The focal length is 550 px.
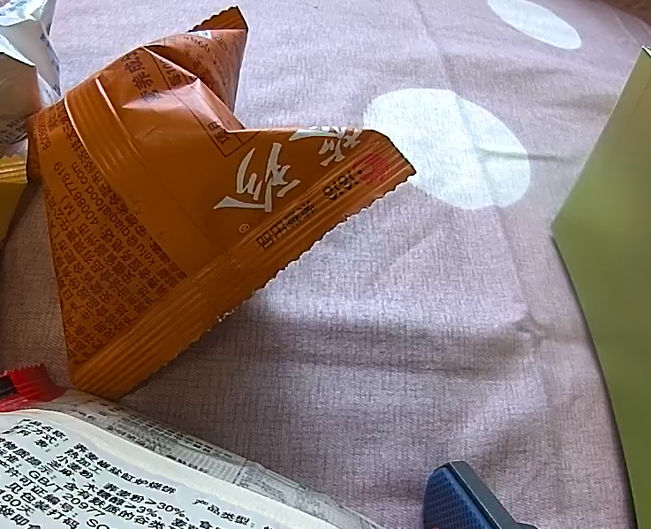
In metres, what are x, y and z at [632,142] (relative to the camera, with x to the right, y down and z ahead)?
(0.089, -0.035, 0.135)

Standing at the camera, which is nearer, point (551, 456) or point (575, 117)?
point (551, 456)

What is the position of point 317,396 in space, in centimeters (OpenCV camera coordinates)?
(-0.1, 3.0, 12.2)

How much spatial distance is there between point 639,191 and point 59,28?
0.774ft

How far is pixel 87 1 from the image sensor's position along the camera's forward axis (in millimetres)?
232

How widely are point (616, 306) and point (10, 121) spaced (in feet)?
0.557

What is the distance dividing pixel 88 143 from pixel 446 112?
0.157 m

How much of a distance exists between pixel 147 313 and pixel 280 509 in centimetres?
4.8

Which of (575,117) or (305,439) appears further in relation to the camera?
(575,117)

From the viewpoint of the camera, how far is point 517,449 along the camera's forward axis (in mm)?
124

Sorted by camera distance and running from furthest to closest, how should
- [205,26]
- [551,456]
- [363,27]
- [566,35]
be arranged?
[566,35]
[363,27]
[205,26]
[551,456]

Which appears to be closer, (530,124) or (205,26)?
(205,26)

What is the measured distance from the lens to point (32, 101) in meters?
0.115

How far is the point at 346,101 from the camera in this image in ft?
0.672

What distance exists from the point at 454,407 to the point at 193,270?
0.070 metres

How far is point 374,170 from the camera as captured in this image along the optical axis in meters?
0.109

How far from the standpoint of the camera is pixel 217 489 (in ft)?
0.263

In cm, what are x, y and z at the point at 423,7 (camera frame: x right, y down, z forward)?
(6.3, -14.8, 29.0)

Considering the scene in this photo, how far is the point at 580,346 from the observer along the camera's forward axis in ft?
0.489

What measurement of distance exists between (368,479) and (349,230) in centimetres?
7.3

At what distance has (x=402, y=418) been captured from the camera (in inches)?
4.83

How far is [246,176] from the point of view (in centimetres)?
10.2

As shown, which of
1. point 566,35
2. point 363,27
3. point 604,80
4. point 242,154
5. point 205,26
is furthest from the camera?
point 566,35
